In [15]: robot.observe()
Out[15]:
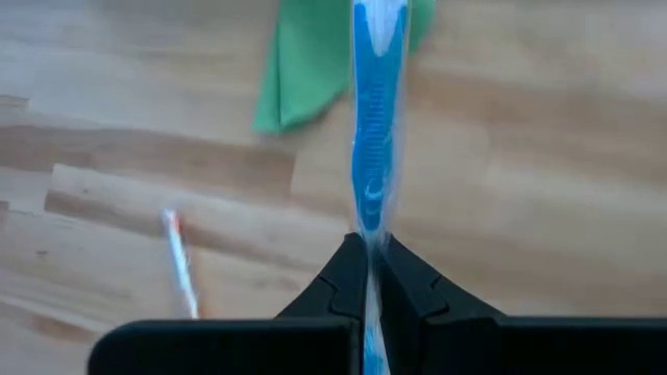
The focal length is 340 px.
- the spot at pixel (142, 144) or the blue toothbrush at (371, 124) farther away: The spot at pixel (142, 144).
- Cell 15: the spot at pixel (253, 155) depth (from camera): 0.272 meters.
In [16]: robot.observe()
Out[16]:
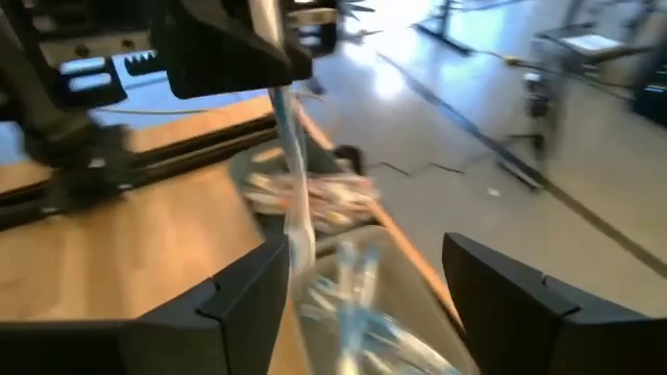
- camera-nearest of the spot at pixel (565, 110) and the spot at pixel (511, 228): The spot at pixel (511, 228).
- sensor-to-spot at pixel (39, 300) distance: 0.434 meters.
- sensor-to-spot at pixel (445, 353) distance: 0.308 meters.
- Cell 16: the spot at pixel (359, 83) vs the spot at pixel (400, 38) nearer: The spot at pixel (359, 83).
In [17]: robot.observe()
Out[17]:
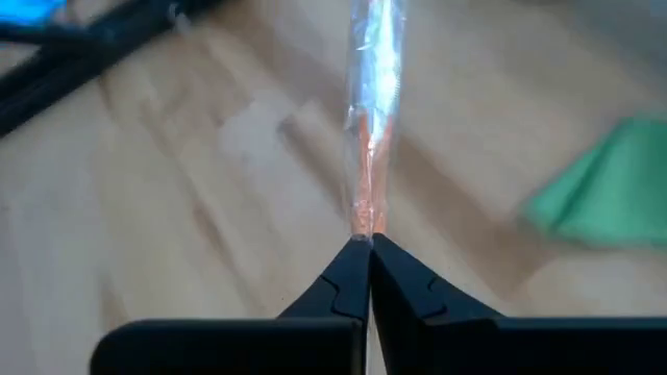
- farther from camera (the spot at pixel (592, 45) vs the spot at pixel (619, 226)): The spot at pixel (592, 45).
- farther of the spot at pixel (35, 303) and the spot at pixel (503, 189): The spot at pixel (35, 303).
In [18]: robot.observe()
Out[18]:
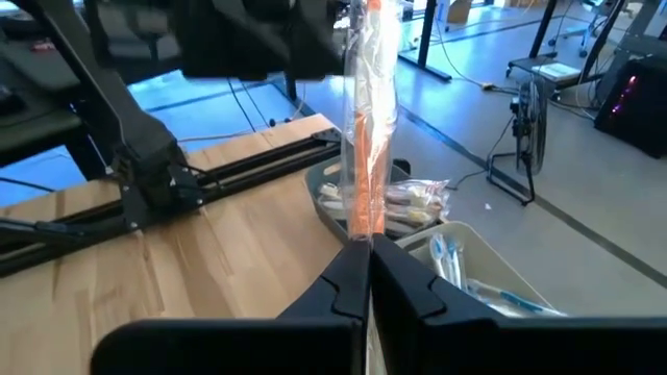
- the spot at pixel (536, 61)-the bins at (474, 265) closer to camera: The bins at (474, 265).
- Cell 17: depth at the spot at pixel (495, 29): 0.310 meters.
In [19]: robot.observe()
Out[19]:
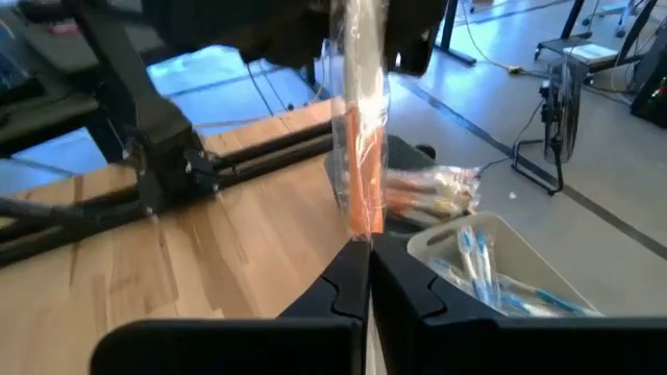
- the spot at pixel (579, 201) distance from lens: 1.728 meters.
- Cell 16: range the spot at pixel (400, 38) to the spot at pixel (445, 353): 3.241 meters.
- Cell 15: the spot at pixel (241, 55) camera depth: 0.283 meters.
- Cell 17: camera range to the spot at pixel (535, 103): 0.270 meters.
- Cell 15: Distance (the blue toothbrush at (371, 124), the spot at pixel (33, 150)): 0.375 meters.
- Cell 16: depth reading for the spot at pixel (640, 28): 2.449 meters.
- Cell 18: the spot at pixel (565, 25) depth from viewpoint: 3.782 meters.
